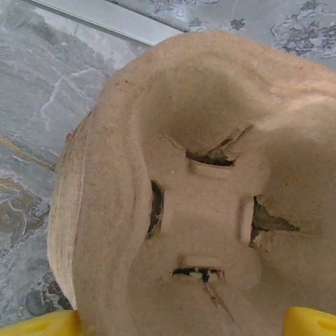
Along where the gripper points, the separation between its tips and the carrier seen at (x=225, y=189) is 0.062 meters.
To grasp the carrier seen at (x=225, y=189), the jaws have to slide right.
